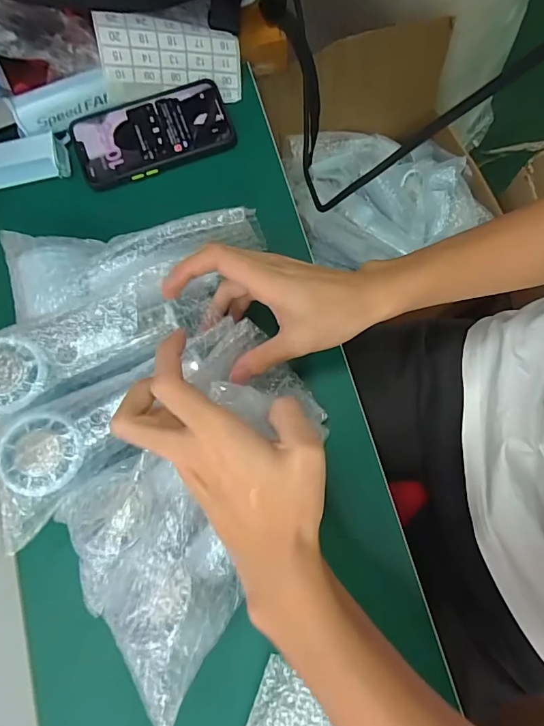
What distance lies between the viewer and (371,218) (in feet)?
2.60

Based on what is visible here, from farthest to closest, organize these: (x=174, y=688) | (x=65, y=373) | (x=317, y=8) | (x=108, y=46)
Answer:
1. (x=317, y=8)
2. (x=108, y=46)
3. (x=65, y=373)
4. (x=174, y=688)

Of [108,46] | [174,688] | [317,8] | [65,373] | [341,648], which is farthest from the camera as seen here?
[317,8]

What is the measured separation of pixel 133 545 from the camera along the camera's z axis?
28.7 centimetres

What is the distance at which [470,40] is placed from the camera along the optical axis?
74.6 cm

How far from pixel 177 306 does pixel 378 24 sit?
0.90m

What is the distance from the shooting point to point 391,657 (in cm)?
23.3

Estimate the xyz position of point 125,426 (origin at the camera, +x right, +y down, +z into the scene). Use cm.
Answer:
(-8.2, 3.6, 25.4)

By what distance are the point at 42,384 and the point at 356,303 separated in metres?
0.23

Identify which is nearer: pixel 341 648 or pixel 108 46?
pixel 341 648

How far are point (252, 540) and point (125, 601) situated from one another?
95mm

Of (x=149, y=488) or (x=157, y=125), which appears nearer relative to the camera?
(x=149, y=488)

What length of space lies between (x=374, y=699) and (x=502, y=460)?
0.22m

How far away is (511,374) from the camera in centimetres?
37.4

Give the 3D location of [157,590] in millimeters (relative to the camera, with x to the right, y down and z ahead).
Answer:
(-69, 142, 275)

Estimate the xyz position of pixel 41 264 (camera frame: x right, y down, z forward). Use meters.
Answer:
(-0.170, -0.074, 0.340)

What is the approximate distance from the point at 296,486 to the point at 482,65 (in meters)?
1.13

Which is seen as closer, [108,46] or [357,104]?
[108,46]

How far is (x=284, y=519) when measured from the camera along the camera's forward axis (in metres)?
0.24

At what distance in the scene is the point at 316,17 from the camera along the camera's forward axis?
84.8 centimetres

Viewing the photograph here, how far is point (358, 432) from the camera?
14.46 inches

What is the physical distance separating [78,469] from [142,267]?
0.15m

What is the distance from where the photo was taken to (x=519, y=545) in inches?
13.33
